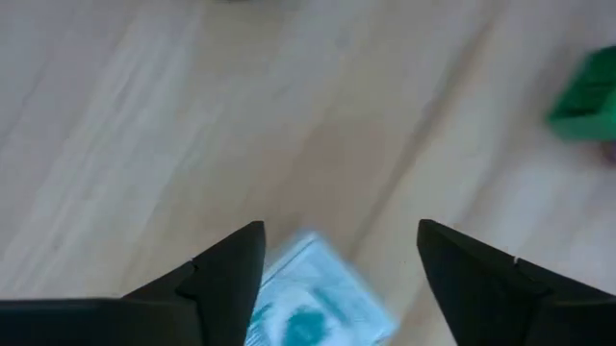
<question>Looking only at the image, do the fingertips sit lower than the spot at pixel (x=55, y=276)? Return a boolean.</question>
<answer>False</answer>
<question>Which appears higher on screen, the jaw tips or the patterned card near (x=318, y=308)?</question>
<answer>The jaw tips</answer>
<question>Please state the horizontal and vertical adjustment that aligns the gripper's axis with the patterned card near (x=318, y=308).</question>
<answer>Left: 0.007 metres, down: 0.057 metres</answer>
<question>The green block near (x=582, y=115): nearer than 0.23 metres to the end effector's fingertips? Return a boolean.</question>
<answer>True</answer>
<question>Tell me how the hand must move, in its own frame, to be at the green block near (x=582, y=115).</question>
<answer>Right: 0.129 metres, up: 0.031 metres, forward: 0.063 metres</answer>
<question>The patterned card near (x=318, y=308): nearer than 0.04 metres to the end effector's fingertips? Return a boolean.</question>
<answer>False</answer>
